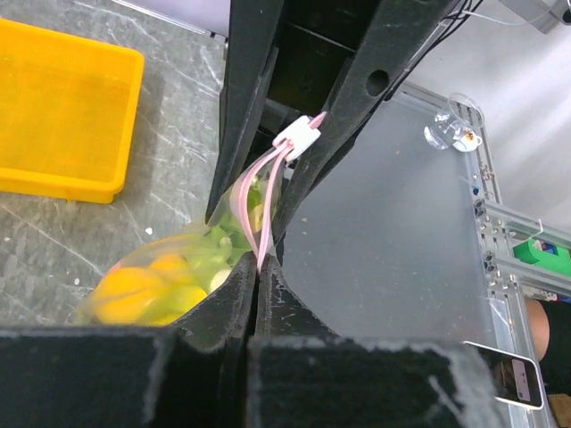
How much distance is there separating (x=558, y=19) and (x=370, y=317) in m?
0.594

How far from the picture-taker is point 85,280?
453mm

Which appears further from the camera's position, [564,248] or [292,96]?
[564,248]

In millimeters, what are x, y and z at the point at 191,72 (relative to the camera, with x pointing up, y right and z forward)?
(249, -166, 674)

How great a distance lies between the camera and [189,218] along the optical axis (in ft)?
1.776

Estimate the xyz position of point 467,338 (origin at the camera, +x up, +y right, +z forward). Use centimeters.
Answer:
(-20.0, 29.2, 62.1)

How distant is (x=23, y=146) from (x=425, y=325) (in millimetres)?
631

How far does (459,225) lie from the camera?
0.741 metres

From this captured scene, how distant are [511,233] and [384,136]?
1.075 feet

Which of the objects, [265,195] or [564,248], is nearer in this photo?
[265,195]

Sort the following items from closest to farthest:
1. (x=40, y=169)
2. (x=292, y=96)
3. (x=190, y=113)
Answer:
1. (x=292, y=96)
2. (x=40, y=169)
3. (x=190, y=113)

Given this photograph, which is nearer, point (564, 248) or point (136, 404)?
point (136, 404)

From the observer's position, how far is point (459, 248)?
71.0cm

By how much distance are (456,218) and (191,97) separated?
53.9cm

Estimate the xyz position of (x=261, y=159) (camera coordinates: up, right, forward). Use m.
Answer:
(0.020, -0.009, 0.139)

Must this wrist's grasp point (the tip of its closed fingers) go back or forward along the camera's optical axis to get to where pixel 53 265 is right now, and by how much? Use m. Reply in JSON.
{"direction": "forward", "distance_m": 0.299}

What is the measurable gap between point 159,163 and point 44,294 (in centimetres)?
23.2

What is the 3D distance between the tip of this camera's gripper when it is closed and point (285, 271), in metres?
0.410

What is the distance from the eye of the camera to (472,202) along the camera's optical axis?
0.787m

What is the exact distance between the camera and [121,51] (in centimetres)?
56.0

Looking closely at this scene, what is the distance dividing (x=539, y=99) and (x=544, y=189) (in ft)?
1.862

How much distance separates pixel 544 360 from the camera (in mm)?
787

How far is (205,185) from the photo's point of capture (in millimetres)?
577

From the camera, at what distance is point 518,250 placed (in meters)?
0.779

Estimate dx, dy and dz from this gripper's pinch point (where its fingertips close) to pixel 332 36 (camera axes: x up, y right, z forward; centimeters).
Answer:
(9.2, 2.8, 1.1)

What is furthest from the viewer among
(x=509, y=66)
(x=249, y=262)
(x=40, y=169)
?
(x=509, y=66)

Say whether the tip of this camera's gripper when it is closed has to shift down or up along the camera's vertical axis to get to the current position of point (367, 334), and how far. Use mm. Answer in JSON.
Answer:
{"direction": "down", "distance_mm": 156}
